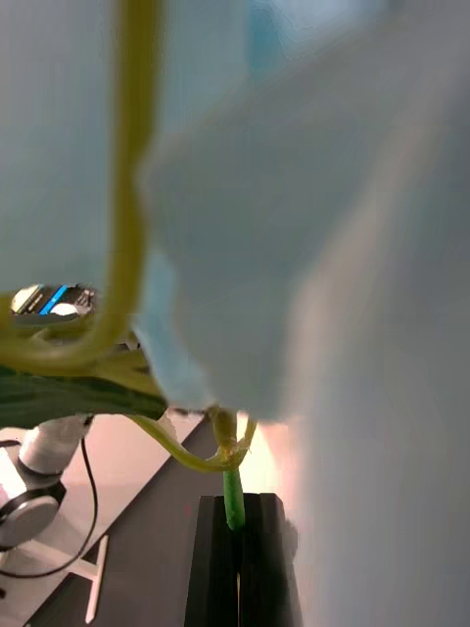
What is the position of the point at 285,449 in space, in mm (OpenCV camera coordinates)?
(100, 242, 692)

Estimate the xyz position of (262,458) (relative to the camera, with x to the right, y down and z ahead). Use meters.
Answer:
(0.062, 0.273, 0.726)

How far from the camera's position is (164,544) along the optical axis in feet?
7.42

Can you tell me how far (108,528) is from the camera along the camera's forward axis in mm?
2933

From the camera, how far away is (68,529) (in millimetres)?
2788

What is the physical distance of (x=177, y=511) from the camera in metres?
2.37

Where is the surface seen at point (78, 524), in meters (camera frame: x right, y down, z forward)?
(-1.112, 1.544, 2.804)

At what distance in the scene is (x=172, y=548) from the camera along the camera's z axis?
2.17 meters

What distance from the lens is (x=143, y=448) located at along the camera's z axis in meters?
2.73

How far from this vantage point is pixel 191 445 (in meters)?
2.77

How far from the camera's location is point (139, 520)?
8.831 ft

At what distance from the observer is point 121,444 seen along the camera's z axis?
104.92 inches
